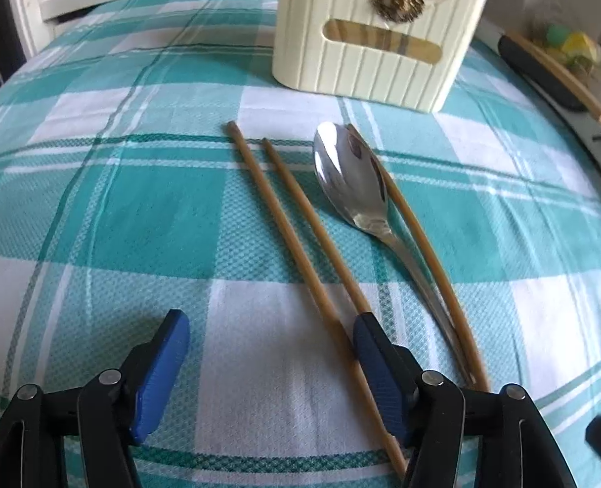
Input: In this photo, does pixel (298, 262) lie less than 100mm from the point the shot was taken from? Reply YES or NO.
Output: NO
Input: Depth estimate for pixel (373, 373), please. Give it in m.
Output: approximately 0.10m
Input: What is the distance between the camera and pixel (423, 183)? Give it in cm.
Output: approximately 19cm
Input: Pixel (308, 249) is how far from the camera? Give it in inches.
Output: approximately 6in
